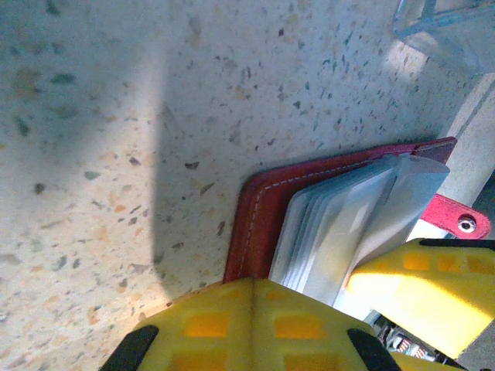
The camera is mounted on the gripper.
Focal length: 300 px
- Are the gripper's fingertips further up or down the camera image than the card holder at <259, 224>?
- In the camera image, the gripper's fingertips appear further down.
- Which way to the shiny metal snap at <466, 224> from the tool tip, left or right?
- Going by the photo, right.
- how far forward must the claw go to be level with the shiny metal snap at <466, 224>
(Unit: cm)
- 9cm from the fingertips.
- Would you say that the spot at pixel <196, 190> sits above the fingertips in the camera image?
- Yes.
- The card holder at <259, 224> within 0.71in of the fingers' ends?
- no
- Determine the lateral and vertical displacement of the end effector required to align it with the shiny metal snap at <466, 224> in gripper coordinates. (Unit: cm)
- The gripper should go 14cm right and 4cm down.
